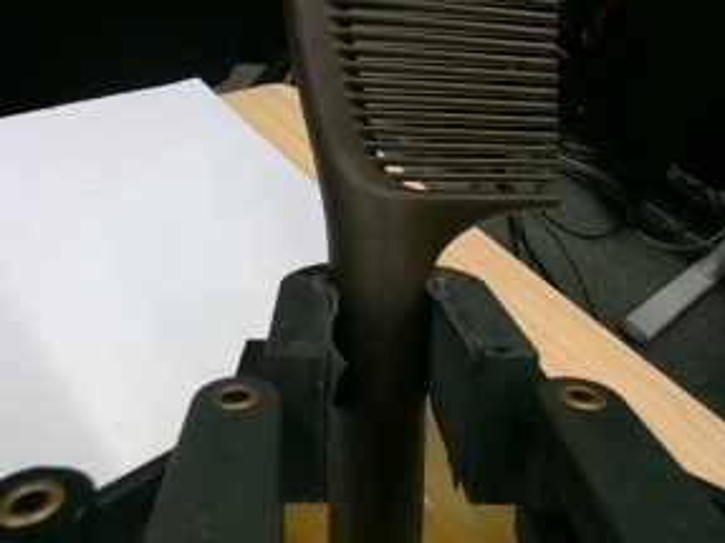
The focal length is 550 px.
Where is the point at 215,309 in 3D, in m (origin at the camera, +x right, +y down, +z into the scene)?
(-0.079, 0.020, 0.292)

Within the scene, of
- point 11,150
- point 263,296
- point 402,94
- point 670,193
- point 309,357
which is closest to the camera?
point 309,357

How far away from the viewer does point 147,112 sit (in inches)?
15.93

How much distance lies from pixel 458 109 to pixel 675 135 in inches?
59.22

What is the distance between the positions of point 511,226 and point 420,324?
1.49 meters

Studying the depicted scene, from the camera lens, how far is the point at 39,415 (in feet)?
0.76

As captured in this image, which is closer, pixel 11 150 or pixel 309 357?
pixel 309 357

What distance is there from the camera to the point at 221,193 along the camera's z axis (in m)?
0.36

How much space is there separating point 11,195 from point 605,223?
1.63 metres

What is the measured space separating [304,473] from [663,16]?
1.67m

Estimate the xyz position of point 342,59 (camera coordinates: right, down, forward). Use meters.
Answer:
(-0.004, -0.036, 0.095)

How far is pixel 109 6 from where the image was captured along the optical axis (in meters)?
0.83

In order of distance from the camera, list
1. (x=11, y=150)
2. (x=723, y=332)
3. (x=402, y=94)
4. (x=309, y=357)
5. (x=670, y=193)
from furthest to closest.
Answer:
(x=670, y=193), (x=723, y=332), (x=11, y=150), (x=402, y=94), (x=309, y=357)

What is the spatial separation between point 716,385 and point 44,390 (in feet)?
4.66

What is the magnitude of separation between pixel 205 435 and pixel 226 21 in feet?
3.93

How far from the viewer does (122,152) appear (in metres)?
0.37

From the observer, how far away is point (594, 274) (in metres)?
1.49

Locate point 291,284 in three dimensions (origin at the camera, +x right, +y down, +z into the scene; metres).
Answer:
(-0.013, 0.002, 0.099)

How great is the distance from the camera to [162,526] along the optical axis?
49 mm

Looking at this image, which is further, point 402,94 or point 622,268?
point 622,268

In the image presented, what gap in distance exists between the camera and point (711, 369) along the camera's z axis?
1311mm

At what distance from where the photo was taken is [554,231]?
1.59m

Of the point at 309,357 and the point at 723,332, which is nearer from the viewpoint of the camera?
the point at 309,357
